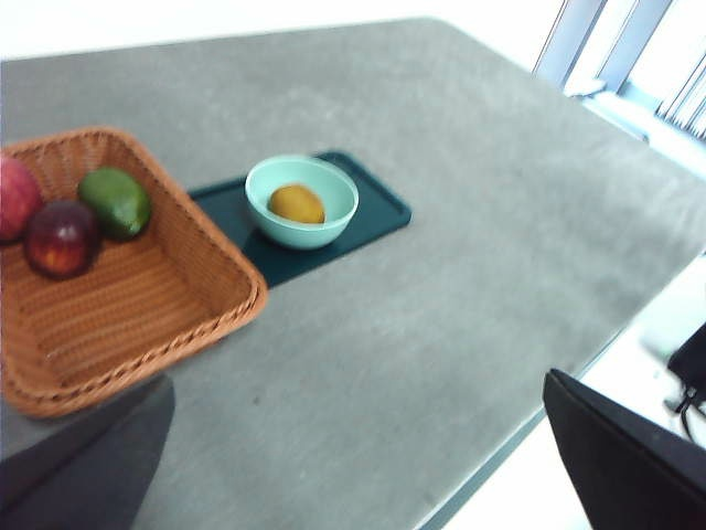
1. left shift needed to align gripper with the basket @ (160, 295)?
Yes
2. Compute the distance along the gripper's forward axis from the finger tips to the basket @ (160, 295). Reply in plain English.
32.0 cm along the approach axis.
